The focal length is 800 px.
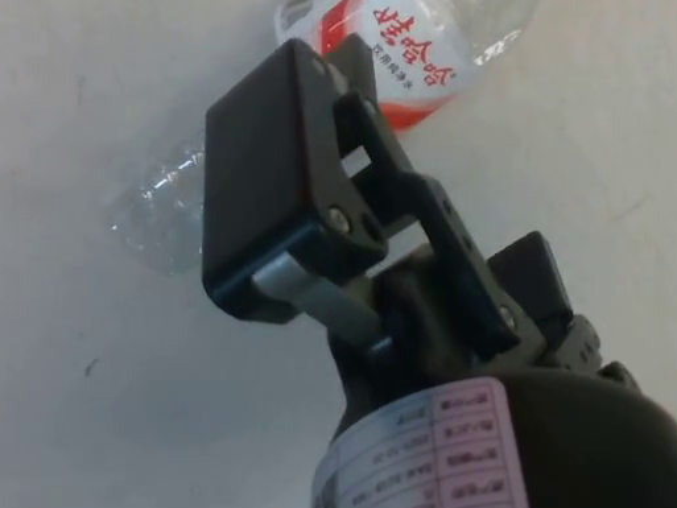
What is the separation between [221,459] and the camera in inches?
20.01

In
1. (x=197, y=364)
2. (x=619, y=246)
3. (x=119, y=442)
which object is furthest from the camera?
(x=119, y=442)

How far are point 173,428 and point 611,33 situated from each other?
1.075ft

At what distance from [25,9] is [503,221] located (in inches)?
9.22

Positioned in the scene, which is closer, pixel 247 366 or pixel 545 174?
pixel 545 174

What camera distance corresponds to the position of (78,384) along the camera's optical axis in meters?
0.462

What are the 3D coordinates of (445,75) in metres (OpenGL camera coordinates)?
(0.038, 0.063, -0.284)

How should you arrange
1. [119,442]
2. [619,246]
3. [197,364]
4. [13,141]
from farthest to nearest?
[119,442], [197,364], [619,246], [13,141]

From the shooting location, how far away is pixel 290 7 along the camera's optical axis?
29.6cm

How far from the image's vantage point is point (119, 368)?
45.5 cm

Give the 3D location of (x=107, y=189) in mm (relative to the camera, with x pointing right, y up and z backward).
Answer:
(-109, 30, -380)

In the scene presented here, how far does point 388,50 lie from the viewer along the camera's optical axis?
275mm

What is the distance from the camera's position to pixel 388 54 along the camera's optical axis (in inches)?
10.88

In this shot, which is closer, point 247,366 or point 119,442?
point 247,366

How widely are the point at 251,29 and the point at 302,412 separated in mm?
241

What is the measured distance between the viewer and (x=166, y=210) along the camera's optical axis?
31.7 cm

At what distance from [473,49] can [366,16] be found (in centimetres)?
4.0

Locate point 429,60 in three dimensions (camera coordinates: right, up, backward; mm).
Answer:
(31, 67, -278)

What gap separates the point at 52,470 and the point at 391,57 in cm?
36.9

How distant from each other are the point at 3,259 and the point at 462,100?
0.779ft

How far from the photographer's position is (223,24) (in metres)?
0.331

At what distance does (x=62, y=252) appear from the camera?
40.2cm

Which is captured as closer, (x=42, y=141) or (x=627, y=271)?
(x=42, y=141)
